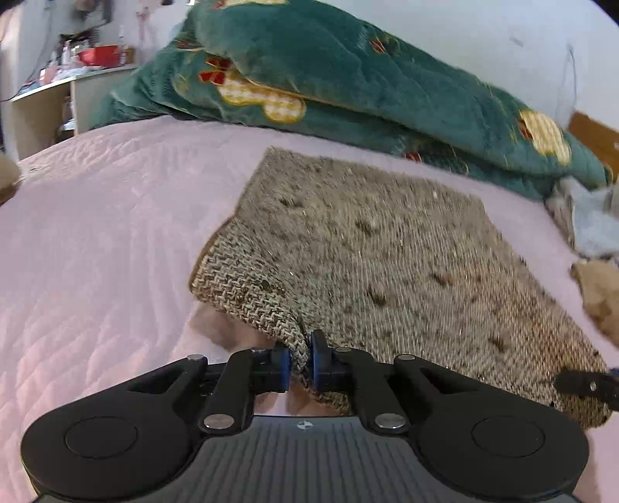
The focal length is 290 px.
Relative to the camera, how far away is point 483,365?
0.168 m

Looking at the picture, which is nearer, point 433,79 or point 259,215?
point 259,215

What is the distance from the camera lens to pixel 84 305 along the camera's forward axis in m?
0.169

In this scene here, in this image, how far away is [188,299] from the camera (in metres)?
0.198

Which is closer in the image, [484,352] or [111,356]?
[111,356]

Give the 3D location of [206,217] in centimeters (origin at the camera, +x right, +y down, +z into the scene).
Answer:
(-10.6, -5.3, 29.2)

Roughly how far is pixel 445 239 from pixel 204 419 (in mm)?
298

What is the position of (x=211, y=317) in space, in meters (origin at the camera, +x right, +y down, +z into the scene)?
(-0.063, 0.033, 0.183)

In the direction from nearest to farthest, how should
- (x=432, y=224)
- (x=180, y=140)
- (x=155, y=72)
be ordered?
(x=432, y=224)
(x=180, y=140)
(x=155, y=72)

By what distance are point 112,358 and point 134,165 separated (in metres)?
0.348

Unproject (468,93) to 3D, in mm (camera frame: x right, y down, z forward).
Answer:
(423, -455, 571)

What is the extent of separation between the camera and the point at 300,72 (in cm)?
50.1

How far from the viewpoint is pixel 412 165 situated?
0.595 meters

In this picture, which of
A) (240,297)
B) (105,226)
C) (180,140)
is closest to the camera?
(240,297)

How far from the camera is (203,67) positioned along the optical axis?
538 mm

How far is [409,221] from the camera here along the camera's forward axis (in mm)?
303

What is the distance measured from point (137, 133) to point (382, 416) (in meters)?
0.664

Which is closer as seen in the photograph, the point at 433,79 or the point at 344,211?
the point at 344,211

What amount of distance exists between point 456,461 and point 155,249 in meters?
0.261

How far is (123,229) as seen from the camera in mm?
251

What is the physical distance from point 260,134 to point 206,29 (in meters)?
0.369

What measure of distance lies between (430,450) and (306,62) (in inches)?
25.30

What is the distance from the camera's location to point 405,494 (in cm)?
3.8
